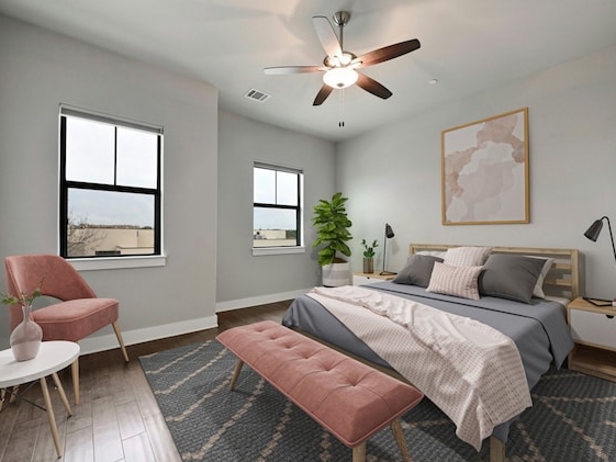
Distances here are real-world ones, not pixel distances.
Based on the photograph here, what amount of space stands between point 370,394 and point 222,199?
3.52 meters

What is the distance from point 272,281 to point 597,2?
4.56m

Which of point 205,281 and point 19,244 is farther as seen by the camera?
point 205,281

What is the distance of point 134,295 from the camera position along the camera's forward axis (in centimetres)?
301

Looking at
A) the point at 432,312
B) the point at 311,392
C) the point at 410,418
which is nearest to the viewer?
the point at 311,392

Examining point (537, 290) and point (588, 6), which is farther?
point (537, 290)

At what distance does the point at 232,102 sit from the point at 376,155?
2.38 m

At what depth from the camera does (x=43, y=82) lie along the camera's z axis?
2.57 metres

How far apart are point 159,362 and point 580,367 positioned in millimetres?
3599

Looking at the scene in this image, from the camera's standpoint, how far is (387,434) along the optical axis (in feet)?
5.48

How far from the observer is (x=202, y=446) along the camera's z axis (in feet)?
5.15

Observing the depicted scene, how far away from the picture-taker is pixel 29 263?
91.0 inches

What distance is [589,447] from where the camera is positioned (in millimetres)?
1548

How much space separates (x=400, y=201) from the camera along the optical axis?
442cm

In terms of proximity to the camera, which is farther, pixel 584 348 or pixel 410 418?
pixel 584 348

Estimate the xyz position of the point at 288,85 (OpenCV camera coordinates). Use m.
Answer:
(-0.23, -1.72, 3.39)

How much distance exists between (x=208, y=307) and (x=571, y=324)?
359cm

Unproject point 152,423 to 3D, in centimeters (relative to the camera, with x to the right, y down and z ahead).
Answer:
(-95, 118, 177)

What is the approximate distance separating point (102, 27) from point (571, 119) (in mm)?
4492

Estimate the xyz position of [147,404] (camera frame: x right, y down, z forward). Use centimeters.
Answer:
(-109, 118, 197)

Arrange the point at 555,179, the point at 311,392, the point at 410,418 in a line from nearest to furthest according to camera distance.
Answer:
the point at 311,392, the point at 410,418, the point at 555,179

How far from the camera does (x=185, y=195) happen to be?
10.9 ft

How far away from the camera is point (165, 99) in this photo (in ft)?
10.4
